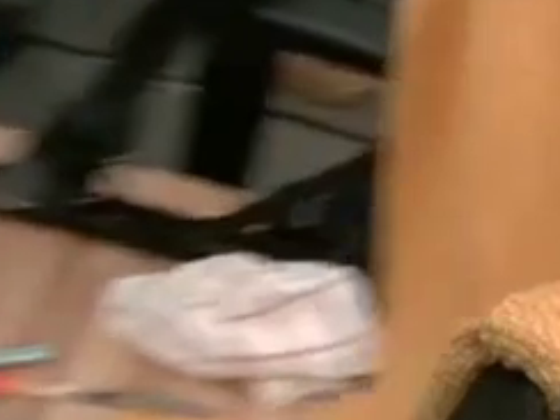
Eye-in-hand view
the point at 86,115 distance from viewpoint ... 831 millimetres.
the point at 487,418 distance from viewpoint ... 75 millimetres.
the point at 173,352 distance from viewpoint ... 782 millimetres.
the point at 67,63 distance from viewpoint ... 2766 millimetres.
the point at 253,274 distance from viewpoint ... 819 millimetres.
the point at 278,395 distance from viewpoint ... 772 millimetres.
